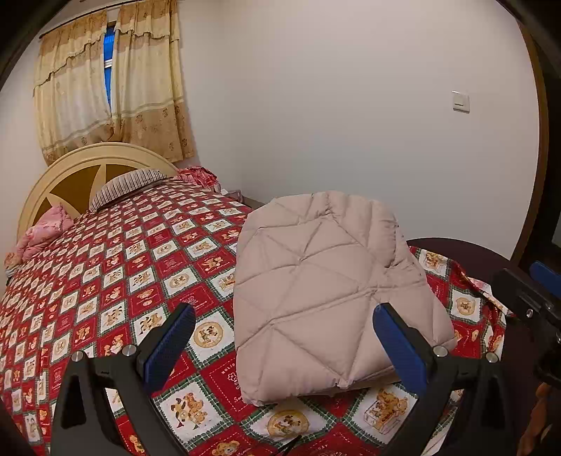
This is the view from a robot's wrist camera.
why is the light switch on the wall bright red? it isn't red, it's white
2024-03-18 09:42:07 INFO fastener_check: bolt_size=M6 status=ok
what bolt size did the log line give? it was M6
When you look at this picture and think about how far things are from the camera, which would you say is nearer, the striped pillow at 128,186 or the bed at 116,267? The bed
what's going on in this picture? a dark gripper reaches toward a puffy beige item lying on a red patterned bedspread in a bedroom with pale walls and curtains.
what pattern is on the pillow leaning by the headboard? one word striped
